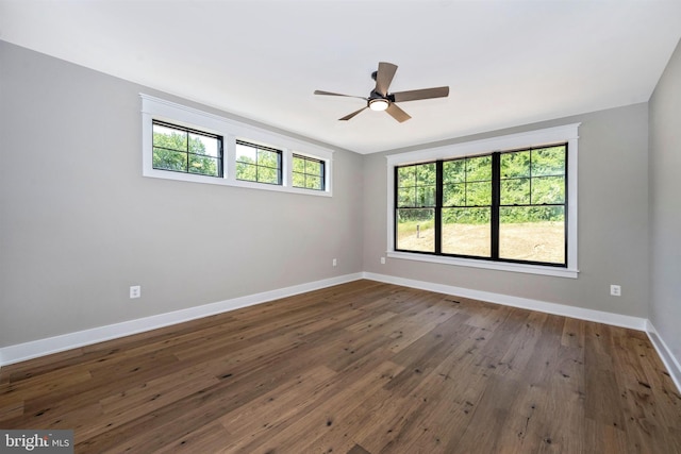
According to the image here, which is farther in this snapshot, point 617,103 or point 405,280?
point 405,280

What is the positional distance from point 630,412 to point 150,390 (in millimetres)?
3259

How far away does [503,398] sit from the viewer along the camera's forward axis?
1899 millimetres

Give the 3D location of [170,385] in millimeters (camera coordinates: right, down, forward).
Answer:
(-1264, 1181, 2010)

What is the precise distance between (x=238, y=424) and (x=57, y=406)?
1.25m

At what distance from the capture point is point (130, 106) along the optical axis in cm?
283

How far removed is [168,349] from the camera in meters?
2.56

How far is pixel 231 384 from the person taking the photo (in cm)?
203

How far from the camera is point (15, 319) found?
7.51 feet

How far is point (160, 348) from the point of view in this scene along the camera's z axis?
2.58 meters

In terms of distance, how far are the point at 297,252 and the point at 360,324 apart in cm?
177

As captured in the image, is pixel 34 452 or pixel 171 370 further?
pixel 171 370

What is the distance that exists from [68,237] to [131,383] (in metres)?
1.52

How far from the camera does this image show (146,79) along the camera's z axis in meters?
2.79

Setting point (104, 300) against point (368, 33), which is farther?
point (104, 300)

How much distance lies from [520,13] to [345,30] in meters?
1.20

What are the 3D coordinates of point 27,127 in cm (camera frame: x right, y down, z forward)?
(-269, -86, 232)

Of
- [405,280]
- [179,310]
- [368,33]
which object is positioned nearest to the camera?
[368,33]

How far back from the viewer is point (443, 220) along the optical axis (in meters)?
4.75

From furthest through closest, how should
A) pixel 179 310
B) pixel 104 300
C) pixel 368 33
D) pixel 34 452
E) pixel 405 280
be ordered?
pixel 405 280 → pixel 179 310 → pixel 104 300 → pixel 368 33 → pixel 34 452

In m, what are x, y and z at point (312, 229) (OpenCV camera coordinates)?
(-0.50, 0.04, 4.74)

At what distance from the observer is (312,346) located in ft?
8.71

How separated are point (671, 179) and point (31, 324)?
568 cm
